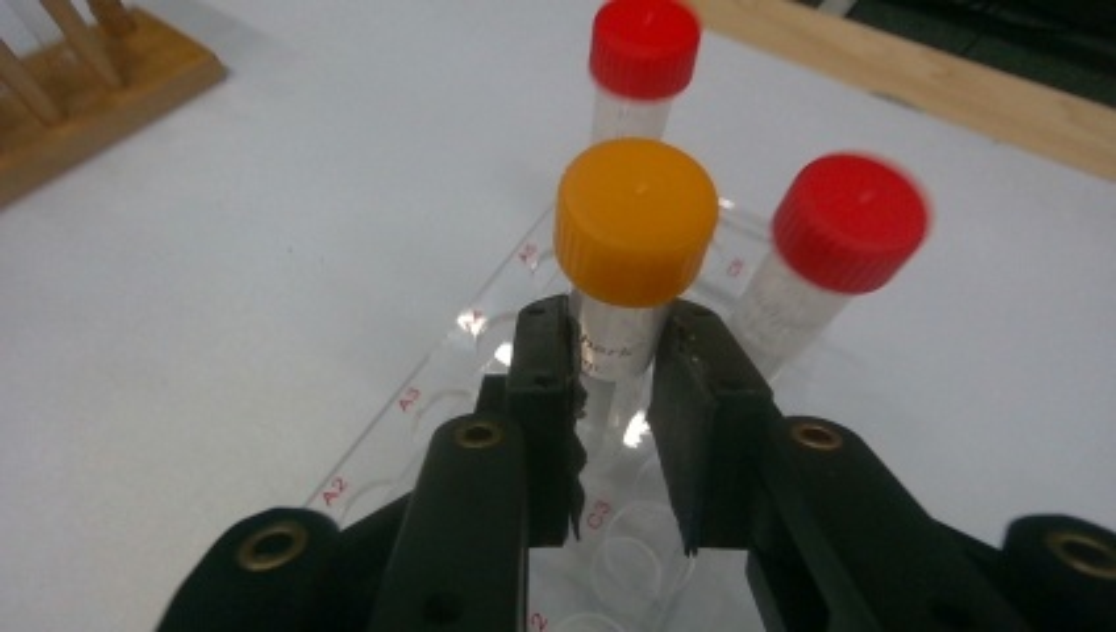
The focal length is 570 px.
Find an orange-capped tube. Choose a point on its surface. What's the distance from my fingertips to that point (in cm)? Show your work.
Where the fingertips would meet: pixel (602, 348), depth ≈ 11.2 cm
Orange-capped tube: pixel (638, 193), depth ≈ 5.9 cm
Ahead = object depth - fingertip depth = 5.9 - 11.2 = -5.3 cm
Right of the fingertips ≈ -0.1 cm
Down from the fingertips ≈ -1.9 cm
Straight-line distance = sqrt(ahead^2 + right^2 + down^2) = sqrt((-5.3)^2 + (-0.1)^2 + (-1.9)^2) = 5.6 cm
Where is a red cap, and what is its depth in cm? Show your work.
Pixel: (646, 30)
Edges: (590, 50), (696, 50)
Span in the image = 696 - 590 = 106 px
Actual span ≈ 2.0 cm
Depth = focal length * actual span / span in the image = 570 * 2.0 / 106 = 10.8 cm
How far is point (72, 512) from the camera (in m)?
0.18
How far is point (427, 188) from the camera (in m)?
0.26
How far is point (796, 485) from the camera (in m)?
0.06
